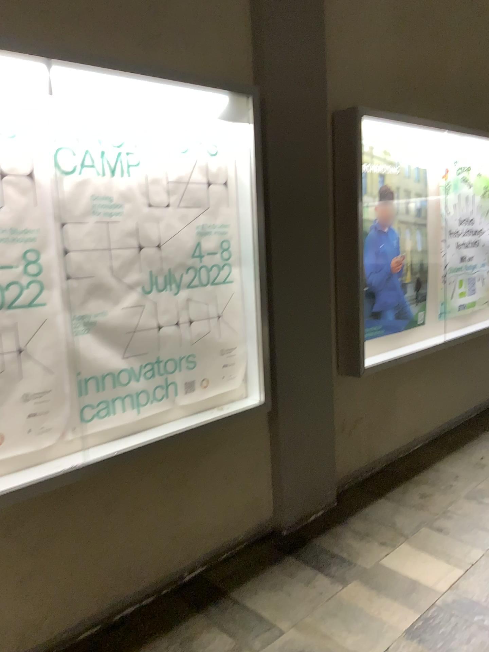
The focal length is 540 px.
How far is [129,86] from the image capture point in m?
1.96

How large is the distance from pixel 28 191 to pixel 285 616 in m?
1.94

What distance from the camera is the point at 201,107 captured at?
2230 millimetres

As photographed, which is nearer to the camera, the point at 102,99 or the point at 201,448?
the point at 102,99

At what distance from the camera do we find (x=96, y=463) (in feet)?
6.91

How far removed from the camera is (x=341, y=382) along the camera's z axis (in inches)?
127

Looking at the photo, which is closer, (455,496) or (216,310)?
(216,310)

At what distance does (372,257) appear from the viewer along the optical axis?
325 cm

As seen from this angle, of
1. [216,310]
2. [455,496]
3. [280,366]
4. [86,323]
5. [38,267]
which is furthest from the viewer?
[455,496]

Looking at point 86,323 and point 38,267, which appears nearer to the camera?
point 38,267

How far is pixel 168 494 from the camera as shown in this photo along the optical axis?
2436mm

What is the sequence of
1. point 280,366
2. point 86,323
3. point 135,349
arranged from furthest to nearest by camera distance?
point 280,366 > point 135,349 > point 86,323

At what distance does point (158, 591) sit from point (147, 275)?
1410 mm

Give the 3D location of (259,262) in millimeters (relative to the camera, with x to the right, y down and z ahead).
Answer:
(79, -273, 2619)

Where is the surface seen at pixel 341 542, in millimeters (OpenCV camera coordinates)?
(499, 1140, 2766)

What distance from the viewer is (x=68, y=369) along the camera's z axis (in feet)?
6.64

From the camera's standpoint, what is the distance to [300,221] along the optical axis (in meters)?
2.75

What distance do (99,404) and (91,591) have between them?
0.77 meters

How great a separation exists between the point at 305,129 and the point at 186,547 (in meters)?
2.10

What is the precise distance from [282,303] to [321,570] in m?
1.29

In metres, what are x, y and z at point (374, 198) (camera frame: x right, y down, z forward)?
(0.79, -0.72, 3.25)

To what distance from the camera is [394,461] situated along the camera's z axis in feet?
12.0

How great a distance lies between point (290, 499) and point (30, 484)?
145 centimetres
